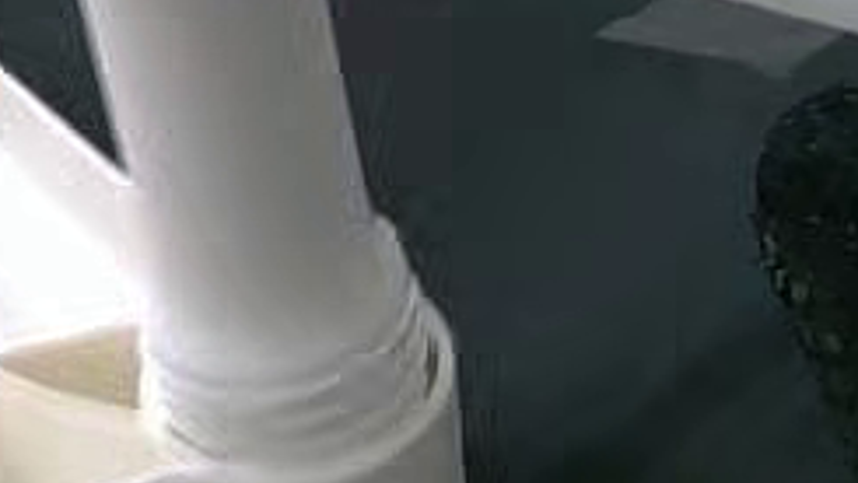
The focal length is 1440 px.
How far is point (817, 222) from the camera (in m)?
0.09
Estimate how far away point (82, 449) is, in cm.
24.3
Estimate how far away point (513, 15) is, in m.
0.40
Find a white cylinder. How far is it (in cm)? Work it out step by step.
Location: (285, 351)
Endpoints: (108, 89), (334, 43)
Size in the image = sqrt((334 - 108)^2 + (89 - 43)^2) = 231 px
Actual size ≈ 3.3 cm
Distance = focal length * actual size / size in the image = 1440 * 3.3 / 231 = 20.6 cm
